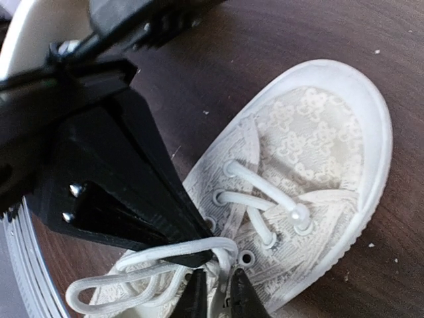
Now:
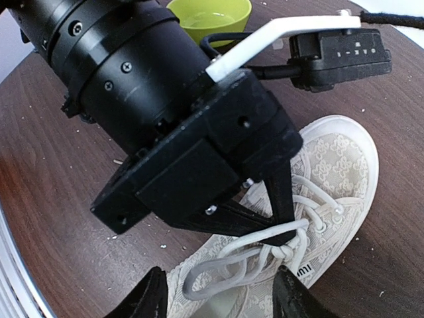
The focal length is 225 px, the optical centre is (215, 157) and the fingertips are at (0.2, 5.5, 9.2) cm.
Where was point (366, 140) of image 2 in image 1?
[358, 89]
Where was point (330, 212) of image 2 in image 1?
[287, 217]
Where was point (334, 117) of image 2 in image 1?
[303, 64]
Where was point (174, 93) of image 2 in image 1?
out of view
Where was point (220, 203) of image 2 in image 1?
[84, 208]
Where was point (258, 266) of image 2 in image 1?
[168, 288]
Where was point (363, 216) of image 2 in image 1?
[359, 221]
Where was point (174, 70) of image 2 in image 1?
out of view
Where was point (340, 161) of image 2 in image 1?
[318, 129]
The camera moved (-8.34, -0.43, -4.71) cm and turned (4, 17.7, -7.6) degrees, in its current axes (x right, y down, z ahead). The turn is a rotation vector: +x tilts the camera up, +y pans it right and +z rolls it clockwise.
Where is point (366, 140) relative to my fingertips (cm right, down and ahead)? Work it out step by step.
Match in image 1: (358, 89)
Lens distortion: too large to triangulate
Depth ≈ 15.8 cm
Right of the camera ≈ 12.6 cm
Down from the camera ≈ -1.5 cm
Offset = (right, down, depth) − fingertips = (12.6, -1.5, 15.8) − (0.2, 5.5, 9.2) = (12.4, -7.0, 6.6) cm
Is that point where the fingertips would close? no
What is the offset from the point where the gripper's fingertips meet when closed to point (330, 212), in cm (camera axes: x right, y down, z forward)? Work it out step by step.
Match in image 1: (287, 217)
Lens distortion: too large to triangulate
Depth ≈ 14.3 cm
Right of the camera ≈ 8.3 cm
Down from the camera ≈ 3.9 cm
Offset = (right, down, depth) − fingertips = (8.3, 3.9, 14.3) − (0.2, 5.5, 9.2) = (8.1, -1.6, 5.1) cm
Is that point where the fingertips would close? no
